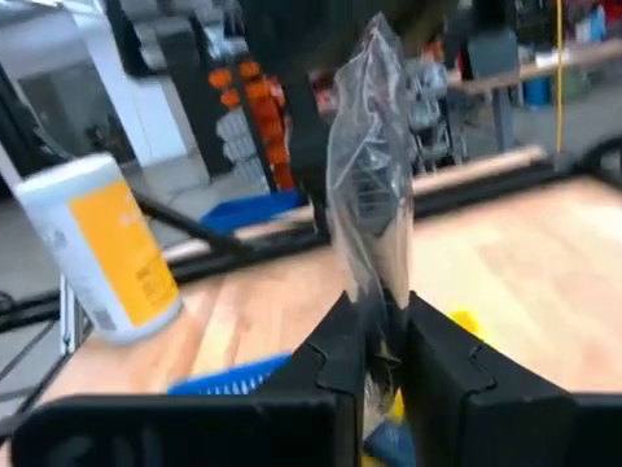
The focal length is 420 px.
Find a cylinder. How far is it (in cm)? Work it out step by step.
Position in the image: (78, 201)
Edge pixels: (59, 166), (148, 334)
Span in the image = sqrt((148 - 59)^2 + (334 - 166)^2) = 190 px
True span: about 21.7 cm
Distance from the camera = focal length * true span / span in the image = 420 * 21.7 / 190 = 48.0 cm
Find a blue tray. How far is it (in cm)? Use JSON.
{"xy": [239, 380], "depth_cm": 31.9}
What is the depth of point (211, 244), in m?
0.599
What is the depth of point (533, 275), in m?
0.421
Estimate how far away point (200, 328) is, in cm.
50.1
